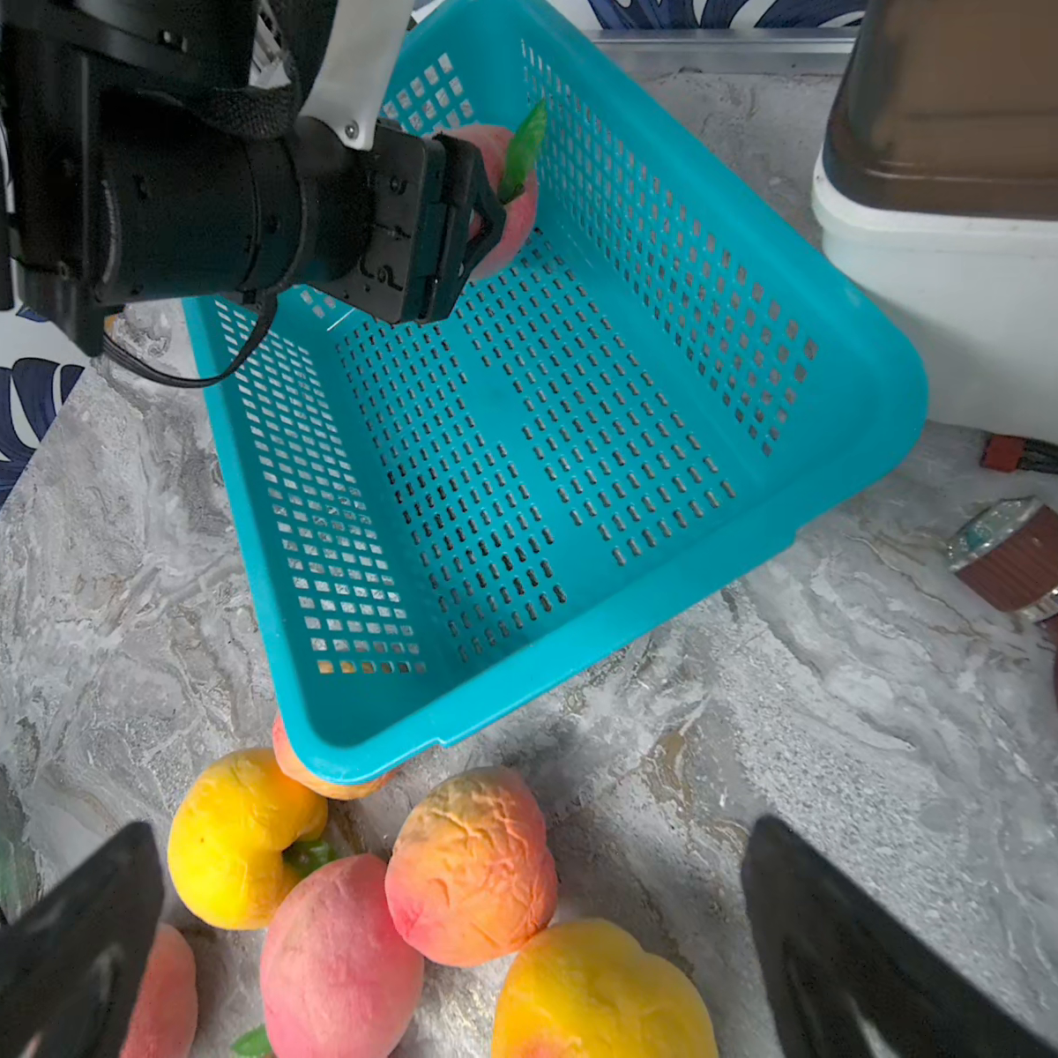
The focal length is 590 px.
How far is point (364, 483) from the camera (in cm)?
38.6
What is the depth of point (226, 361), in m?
0.348
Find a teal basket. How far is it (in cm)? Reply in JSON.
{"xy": [510, 479], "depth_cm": 35.1}
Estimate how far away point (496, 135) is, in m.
0.310
